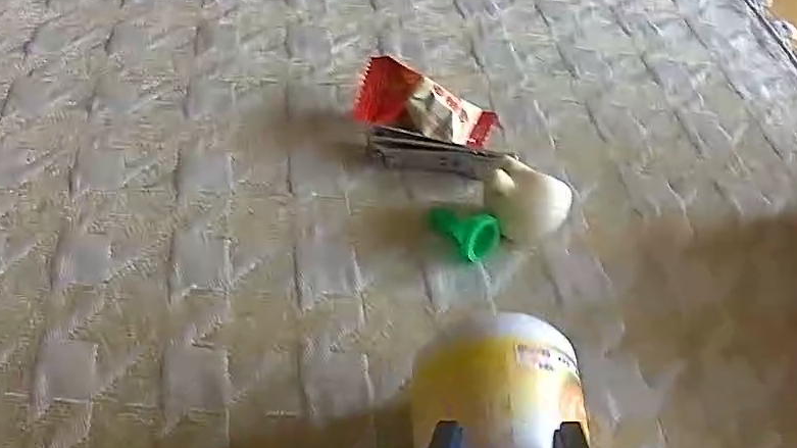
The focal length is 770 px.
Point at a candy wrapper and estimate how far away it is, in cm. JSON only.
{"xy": [394, 95], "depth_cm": 28.8}
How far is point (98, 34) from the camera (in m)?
0.32
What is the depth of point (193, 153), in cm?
27.8
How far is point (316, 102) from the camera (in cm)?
30.9
